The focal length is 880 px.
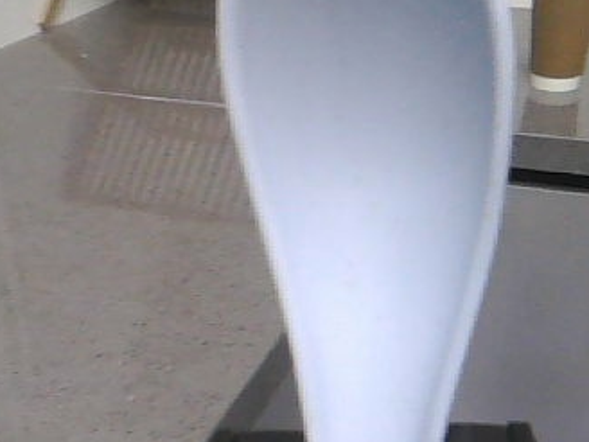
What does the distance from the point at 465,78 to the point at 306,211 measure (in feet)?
0.090

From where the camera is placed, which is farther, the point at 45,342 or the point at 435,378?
the point at 45,342

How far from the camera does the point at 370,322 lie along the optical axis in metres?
0.115

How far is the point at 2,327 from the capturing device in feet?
2.037

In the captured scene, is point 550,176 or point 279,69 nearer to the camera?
point 279,69

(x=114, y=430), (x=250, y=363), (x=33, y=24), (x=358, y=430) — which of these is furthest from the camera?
(x=33, y=24)

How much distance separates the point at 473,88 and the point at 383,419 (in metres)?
0.043

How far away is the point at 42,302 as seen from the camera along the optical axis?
652mm

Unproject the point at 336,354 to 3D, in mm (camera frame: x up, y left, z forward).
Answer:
(-18, -6, 115)

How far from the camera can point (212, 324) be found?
2.034ft

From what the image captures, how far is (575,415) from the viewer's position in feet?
3.472

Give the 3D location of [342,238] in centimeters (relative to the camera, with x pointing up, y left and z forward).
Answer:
(-0.2, -0.6, 11.8)

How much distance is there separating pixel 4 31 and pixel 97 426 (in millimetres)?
909

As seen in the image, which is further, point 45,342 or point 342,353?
point 45,342

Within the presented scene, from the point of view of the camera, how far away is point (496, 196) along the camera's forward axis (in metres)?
0.110

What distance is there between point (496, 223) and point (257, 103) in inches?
1.38

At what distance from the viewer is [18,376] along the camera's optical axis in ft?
1.862

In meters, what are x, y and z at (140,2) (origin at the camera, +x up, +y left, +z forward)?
(0.362, 0.253, 1.531)

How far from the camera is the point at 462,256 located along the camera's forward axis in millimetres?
112

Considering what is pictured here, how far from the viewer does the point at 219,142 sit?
94.3 centimetres

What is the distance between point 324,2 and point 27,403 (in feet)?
1.563

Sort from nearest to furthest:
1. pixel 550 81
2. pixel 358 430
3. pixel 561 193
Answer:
pixel 358 430 → pixel 561 193 → pixel 550 81

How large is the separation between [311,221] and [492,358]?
3.252ft
